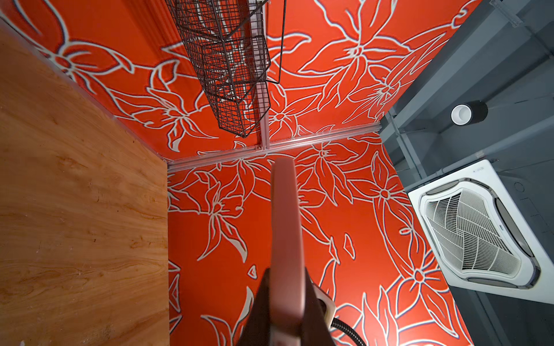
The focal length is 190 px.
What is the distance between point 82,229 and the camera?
0.355m

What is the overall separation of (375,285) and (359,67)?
0.688 m

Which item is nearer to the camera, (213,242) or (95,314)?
(95,314)

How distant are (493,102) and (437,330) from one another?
2563 millimetres

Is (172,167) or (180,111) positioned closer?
(180,111)

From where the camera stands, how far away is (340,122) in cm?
83.8

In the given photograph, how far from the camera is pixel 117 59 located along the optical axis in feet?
1.324

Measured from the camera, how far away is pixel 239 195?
2.599 ft

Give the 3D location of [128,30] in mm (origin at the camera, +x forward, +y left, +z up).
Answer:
(364, 288, 238)

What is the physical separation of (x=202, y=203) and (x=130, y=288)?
35.4cm

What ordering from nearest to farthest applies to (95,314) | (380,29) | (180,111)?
1. (95,314)
2. (380,29)
3. (180,111)

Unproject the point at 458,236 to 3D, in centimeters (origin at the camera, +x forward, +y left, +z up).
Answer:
(179.3, -163.7, -60.8)

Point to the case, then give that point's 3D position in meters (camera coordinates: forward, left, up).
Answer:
(285, 224), at (0.072, -0.001, -0.020)

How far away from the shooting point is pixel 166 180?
0.708m

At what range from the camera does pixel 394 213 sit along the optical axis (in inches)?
30.98

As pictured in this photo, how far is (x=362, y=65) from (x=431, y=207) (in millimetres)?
2089

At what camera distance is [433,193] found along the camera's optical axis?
199.2cm

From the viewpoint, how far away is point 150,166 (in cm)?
62.1
